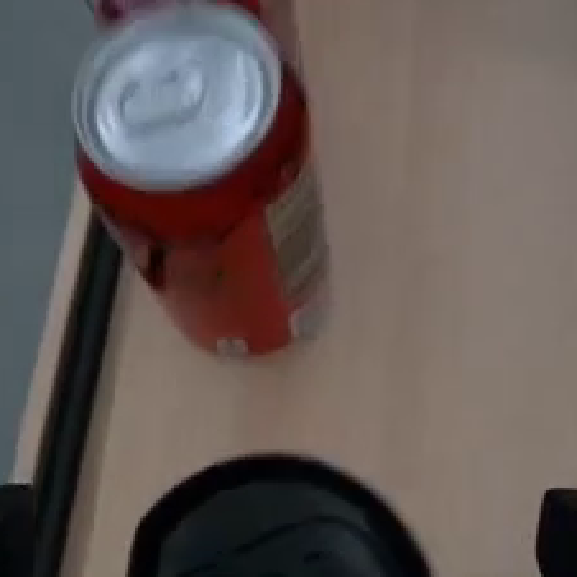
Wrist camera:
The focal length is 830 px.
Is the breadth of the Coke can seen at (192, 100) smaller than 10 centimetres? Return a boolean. True
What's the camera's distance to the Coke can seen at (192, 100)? Relative to the camera, the Coke can seen at (192, 100) sits at a depth of 20.7 centimetres.
